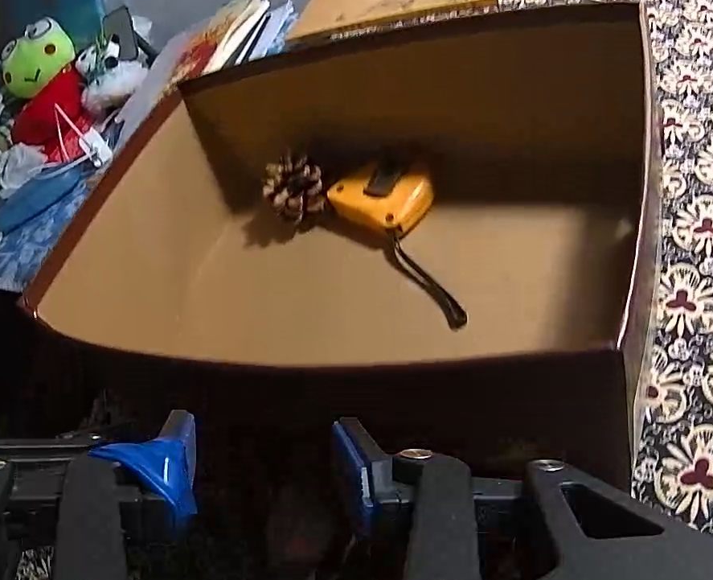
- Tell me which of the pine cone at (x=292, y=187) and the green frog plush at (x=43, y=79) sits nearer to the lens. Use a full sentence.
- Of the pine cone at (x=292, y=187) and the green frog plush at (x=43, y=79), the lower depth value goes to the pine cone.
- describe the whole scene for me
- an open cardboard box holds a pine cone and a yellow tape measure with a black wrist strap. a green frog plush and some other clutter sit off to the upper left, and a floral patterned fabric runs down the right side. the black and blue jaws of a gripper are at the bottom.
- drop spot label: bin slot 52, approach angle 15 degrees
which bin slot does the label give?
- bin slot 52
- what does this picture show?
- a gripper in front of an open cardboard box with a pine cone and a yellow tape measure inside.
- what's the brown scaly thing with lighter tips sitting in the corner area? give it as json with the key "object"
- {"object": "pine cone"}
